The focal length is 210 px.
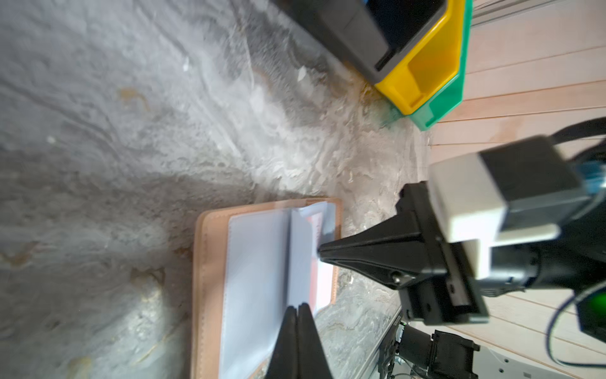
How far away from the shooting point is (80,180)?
0.251 ft

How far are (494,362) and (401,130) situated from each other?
390 mm

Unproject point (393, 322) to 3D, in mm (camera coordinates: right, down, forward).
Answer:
(209, 257, 459)

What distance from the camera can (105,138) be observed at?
81 millimetres

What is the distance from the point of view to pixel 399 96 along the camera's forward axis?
9.27 inches

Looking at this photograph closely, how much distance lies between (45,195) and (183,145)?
48 millimetres

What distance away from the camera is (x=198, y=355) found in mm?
107

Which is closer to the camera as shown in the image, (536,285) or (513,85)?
(536,285)

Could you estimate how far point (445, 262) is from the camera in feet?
0.50

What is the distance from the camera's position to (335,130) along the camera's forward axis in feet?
0.68

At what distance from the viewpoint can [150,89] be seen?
90 millimetres

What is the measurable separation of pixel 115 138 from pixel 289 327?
0.10 m

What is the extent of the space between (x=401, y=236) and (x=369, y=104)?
16.7 cm

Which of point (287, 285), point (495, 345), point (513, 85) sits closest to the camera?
point (287, 285)

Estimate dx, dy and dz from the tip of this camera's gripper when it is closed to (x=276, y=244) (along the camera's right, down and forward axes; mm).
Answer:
(-13, -19, 53)

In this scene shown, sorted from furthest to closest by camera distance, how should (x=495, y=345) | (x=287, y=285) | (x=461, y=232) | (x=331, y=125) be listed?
1. (x=495, y=345)
2. (x=331, y=125)
3. (x=287, y=285)
4. (x=461, y=232)

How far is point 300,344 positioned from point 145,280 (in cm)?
7.4

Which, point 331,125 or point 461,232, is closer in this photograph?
point 461,232

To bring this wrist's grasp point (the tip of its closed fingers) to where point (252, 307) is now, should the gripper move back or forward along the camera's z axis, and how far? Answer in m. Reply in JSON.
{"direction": "forward", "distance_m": 0.039}

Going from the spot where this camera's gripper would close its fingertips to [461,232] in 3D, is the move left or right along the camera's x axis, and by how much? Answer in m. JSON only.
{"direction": "right", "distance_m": 0.080}

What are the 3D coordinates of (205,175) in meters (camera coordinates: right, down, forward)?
(-0.048, -0.010, 0.112)

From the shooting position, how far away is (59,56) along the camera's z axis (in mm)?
70

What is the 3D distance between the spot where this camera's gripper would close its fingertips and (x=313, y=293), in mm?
93

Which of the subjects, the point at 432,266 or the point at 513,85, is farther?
the point at 513,85

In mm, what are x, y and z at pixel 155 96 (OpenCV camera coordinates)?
(-61, -40, 91)

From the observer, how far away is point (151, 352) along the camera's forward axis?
10.0cm

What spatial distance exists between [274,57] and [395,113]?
0.26 meters
